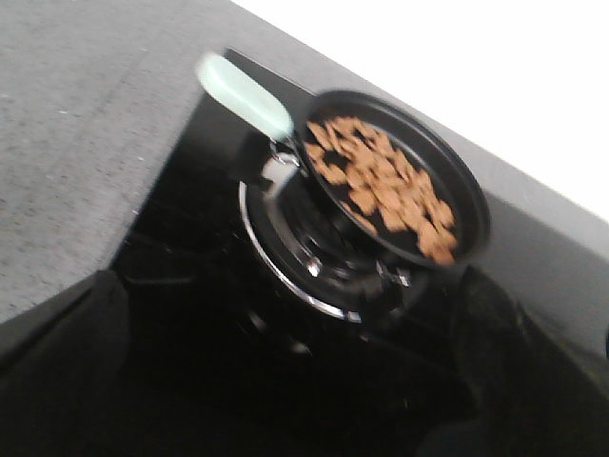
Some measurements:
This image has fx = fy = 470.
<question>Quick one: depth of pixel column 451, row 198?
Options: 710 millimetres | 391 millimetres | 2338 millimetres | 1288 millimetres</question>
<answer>391 millimetres</answer>
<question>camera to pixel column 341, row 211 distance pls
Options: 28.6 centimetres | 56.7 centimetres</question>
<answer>28.6 centimetres</answer>
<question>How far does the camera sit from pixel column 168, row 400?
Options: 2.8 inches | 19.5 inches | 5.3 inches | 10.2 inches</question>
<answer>10.2 inches</answer>
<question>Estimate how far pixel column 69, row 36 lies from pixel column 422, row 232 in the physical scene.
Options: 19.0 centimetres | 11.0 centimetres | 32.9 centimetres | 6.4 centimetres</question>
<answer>32.9 centimetres</answer>
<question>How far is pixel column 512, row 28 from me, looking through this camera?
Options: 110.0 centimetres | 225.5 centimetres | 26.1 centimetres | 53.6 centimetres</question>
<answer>53.6 centimetres</answer>
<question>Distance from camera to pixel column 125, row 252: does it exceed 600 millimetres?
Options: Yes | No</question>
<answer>No</answer>
